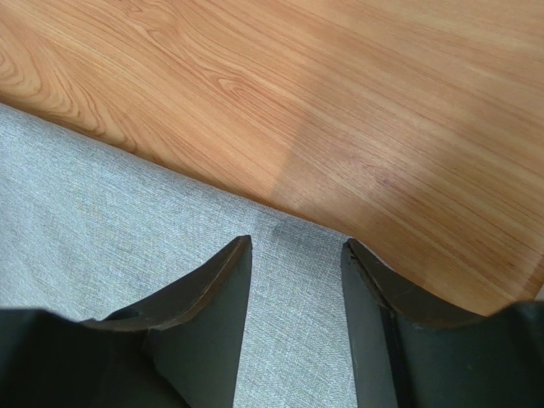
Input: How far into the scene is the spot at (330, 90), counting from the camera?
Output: 5.8 inches
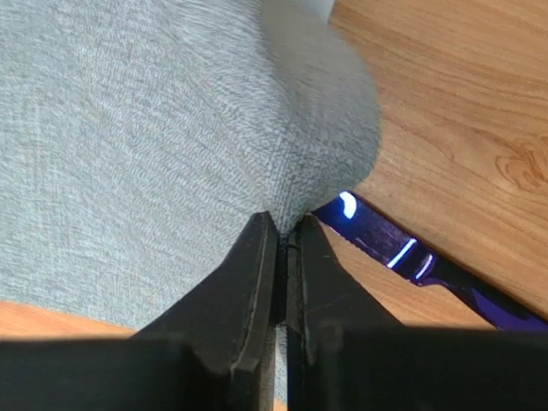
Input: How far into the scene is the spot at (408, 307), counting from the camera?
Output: 11.6 inches
